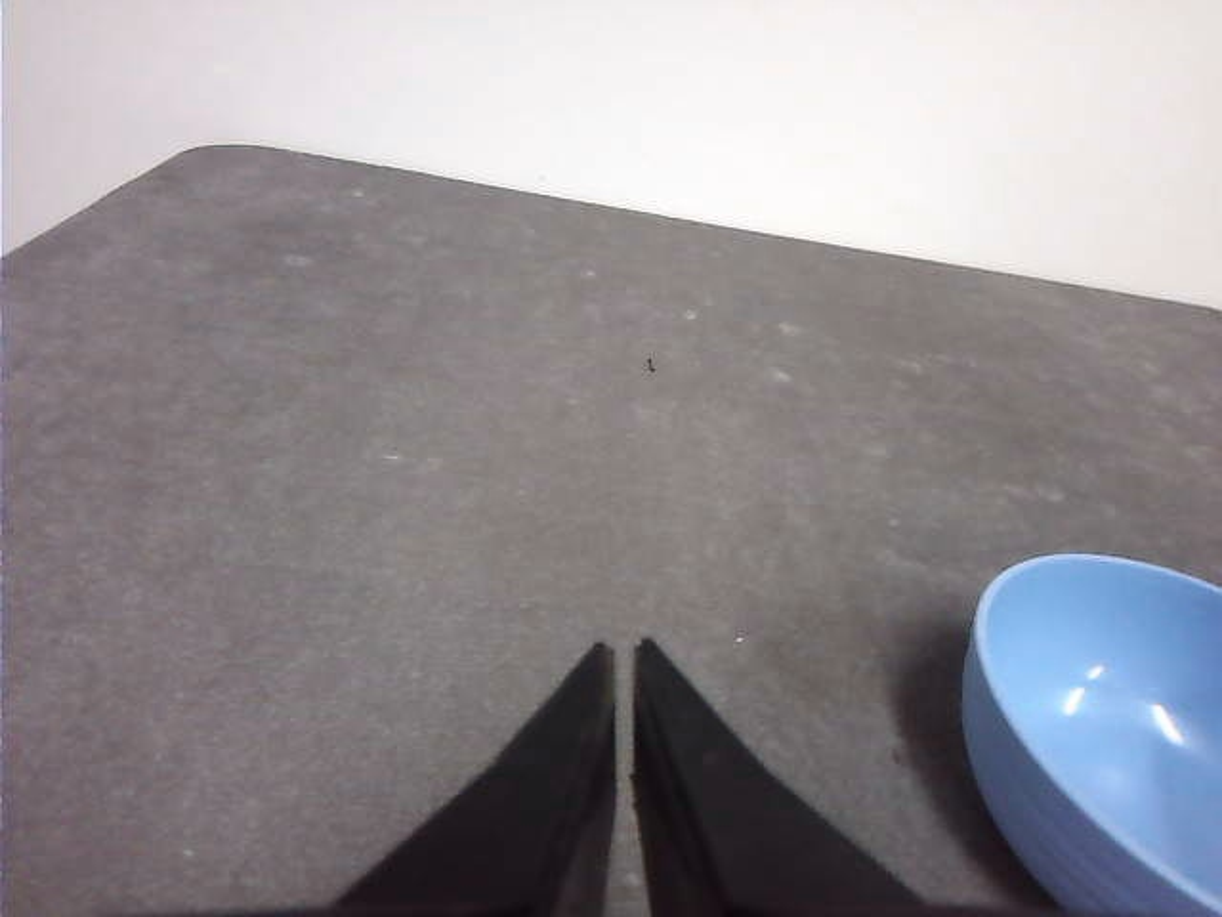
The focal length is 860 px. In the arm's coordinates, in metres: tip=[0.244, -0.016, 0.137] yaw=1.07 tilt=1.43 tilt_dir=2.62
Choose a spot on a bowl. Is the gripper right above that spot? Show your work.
Bowl: pixel (1093, 673)
Where the gripper would land: below the picture
Error right in the picture ≈ 0.173 m
Error up in the picture ≈ 0.130 m
Picture right, in the arm's axes = (cos(yaw), sin(yaw)) = (cos(1.07), sin(1.07)) = (0.480, 0.877)
Picture up, in the arm's axes = (-sin(yaw), cos(yaw)) = (-0.877, 0.480)
Move = error right · picture right + error up · picture up = 0.173 · (0.480, 0.877) + 0.130 · (-0.877, 0.480) = (-0.031, 0.214) m
New position = tip + move = (0.244, -0.016) + (-0.031, 0.214) = (0.213, 0.198) m
Length of the move = √((-0.031)² + 0.214²) = 0.216 m
Lined up (within 0.02 m)? 0.216 ≥ 0.02, so no
